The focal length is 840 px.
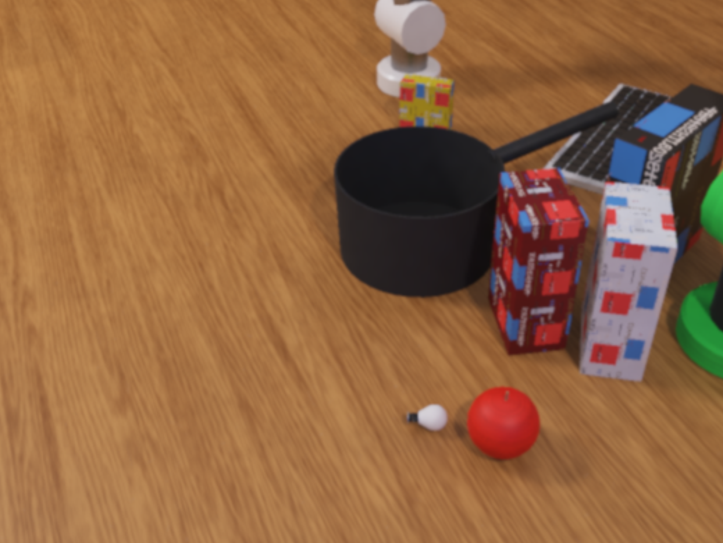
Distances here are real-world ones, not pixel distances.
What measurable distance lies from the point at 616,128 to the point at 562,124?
0.255 metres

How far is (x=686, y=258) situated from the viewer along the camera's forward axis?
102.5cm

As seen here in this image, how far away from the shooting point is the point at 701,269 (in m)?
1.007

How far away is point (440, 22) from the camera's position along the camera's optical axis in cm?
130.2

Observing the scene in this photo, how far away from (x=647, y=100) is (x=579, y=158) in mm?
213

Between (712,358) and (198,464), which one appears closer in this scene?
(198,464)

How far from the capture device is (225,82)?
1.414 meters

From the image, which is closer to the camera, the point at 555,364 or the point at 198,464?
the point at 198,464

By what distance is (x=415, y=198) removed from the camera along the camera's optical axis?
3.679ft

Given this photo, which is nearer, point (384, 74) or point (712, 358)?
point (712, 358)

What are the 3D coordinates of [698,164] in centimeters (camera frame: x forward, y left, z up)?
(92.0, -37.2, 11.7)

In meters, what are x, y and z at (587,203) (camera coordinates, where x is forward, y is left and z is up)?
(1.119, -0.302, 0.090)

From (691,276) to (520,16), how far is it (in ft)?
2.590

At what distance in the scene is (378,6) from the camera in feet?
4.353

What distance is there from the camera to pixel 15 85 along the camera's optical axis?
4.661 ft

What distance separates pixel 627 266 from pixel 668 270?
3.7cm

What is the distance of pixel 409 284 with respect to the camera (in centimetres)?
96.8
